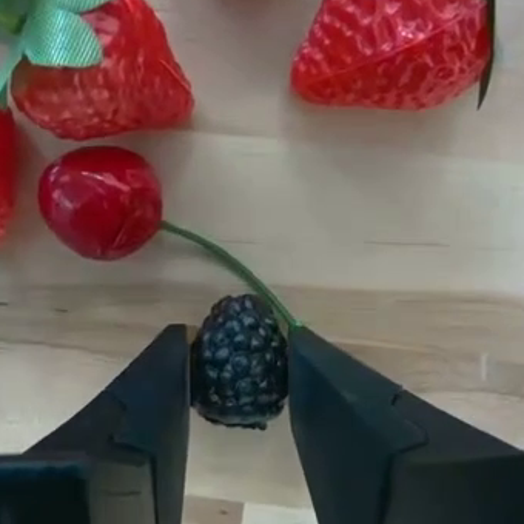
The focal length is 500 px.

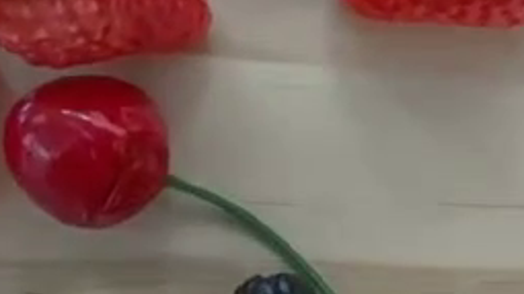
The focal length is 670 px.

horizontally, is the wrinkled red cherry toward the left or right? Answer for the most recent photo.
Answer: left
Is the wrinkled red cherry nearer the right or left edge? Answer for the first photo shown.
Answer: left
